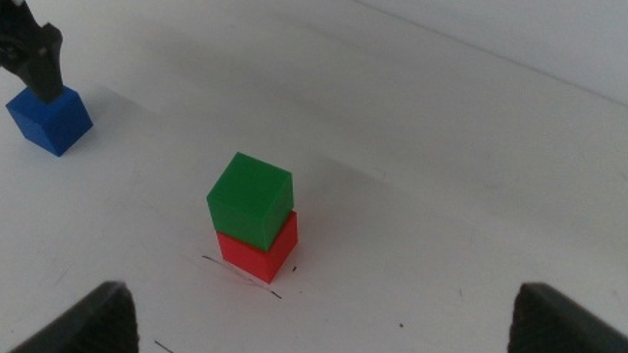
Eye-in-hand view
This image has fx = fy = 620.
Query: How far ahead of your fingertips is the green cube seen at column 251, row 199, counting only the way the gripper faces? I need it in centimeters.
Result: Roughly 33.1 cm
Query: Tell me the along-axis distance from the gripper's tips to the red cube seen at column 259, row 262. I need it in centimeters.
Result: Roughly 35.6 cm
Query: Test item: indicate whether the red cube seen at column 259, row 262 is located left or right of the gripper.
Result: Left
Query: The green cube seen at column 251, row 199, left of the hand or right of it?
Result: Left
